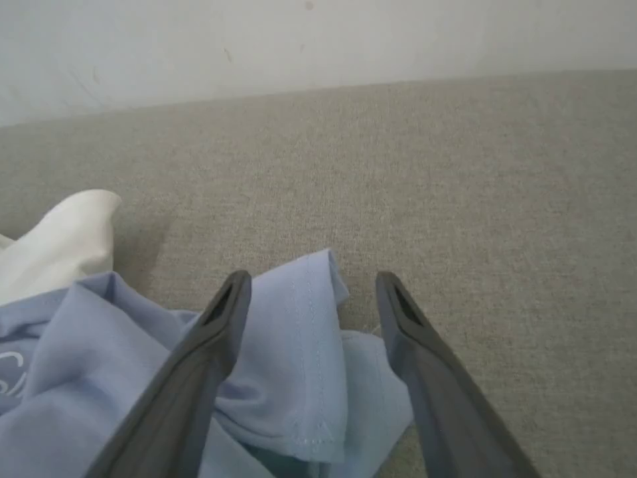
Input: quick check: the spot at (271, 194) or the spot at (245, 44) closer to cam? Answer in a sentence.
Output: The nearer one is the spot at (271, 194).
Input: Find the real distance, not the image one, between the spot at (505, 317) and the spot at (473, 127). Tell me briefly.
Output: Best guess: 16.8 cm.
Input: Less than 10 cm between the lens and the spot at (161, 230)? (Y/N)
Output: N
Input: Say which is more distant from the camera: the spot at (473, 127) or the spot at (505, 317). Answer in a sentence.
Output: The spot at (473, 127) is further.
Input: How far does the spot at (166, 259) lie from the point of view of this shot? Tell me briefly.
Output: Somewhere near 22.5 cm.
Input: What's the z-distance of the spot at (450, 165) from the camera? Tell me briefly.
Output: Close to 24.7 cm.
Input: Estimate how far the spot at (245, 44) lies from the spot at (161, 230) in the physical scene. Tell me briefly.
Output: Best guess: 32.7 cm.
